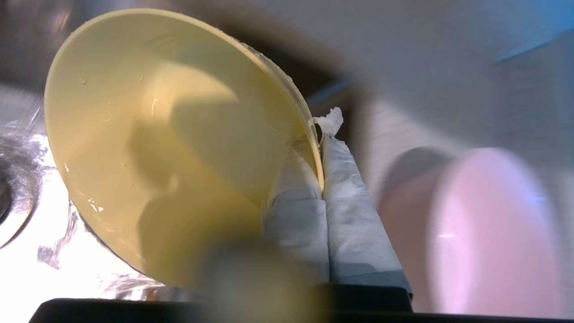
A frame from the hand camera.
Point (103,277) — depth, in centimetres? Roughly 27.8 centimetres.
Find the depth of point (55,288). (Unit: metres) Roughly 0.257 metres.
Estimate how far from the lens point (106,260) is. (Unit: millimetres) Roughly 284 millimetres.
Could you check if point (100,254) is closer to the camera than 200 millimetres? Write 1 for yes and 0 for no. 0
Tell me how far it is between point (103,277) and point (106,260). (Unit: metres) Roughly 0.015 metres.
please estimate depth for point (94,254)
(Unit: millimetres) Roughly 281 millimetres.
